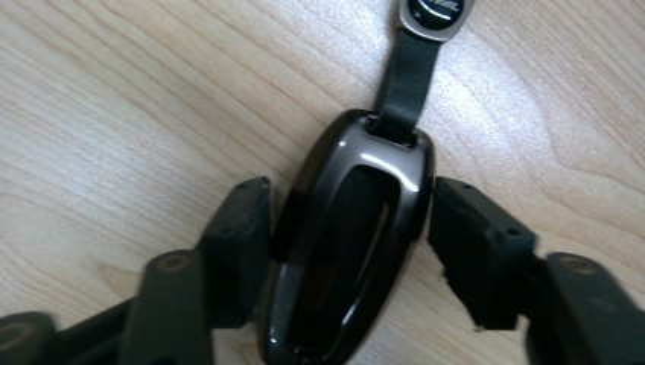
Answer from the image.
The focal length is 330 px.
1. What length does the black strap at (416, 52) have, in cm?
3.0 cm.
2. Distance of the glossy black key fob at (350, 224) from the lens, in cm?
9.5 cm.
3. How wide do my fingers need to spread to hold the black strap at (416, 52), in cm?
1.2 cm.
